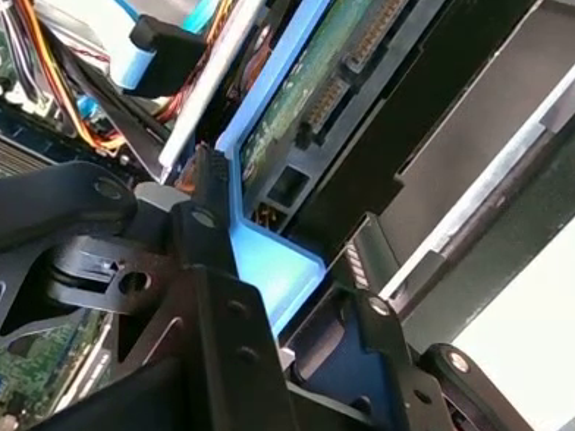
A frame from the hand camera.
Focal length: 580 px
Between the spot at [455, 271] and the disk at pixel [358, 37], which is nearer the lens? Reply in plain English.
Answer: Between the disk at pixel [358, 37] and the spot at [455, 271], the lens is nearest to the disk at pixel [358, 37].
Between the spot at [38, 56] and the spot at [302, 59], which is nearer the lens? Reply in plain English.
Answer: Between the spot at [302, 59] and the spot at [38, 56], the lens is nearest to the spot at [302, 59].
Between the spot at [226, 402] and the spot at [462, 389], which is nearer the lens? Reply in plain English.
Answer: Between the spot at [462, 389] and the spot at [226, 402], the lens is nearest to the spot at [226, 402].
Where along the depth axis is the spot at [478, 24], counting from the camera (inches)? No need to be exact. Reply in plain English.
Answer: The image puts the spot at [478, 24] at a depth of 5 inches.
Tell me how far into the scene the spot at [316, 332] sits, measured from the camera. (Unit: inches) No need to be exact. Reply in plain English.
Answer: Seen from the camera, the spot at [316, 332] lies at a depth of 5 inches.
